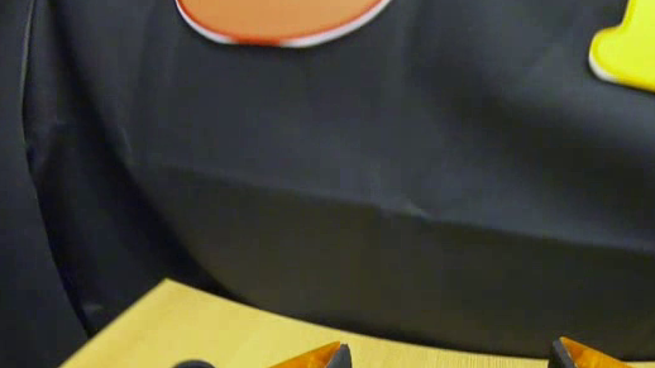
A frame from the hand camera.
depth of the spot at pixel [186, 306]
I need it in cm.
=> 44.8 cm
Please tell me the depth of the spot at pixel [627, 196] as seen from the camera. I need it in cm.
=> 26.5 cm
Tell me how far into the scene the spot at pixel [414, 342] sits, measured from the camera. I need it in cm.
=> 39.8 cm
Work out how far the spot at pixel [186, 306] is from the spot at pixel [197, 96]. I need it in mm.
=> 265 mm
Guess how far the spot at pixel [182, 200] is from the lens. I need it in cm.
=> 43.7 cm
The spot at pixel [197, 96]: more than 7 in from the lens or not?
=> yes
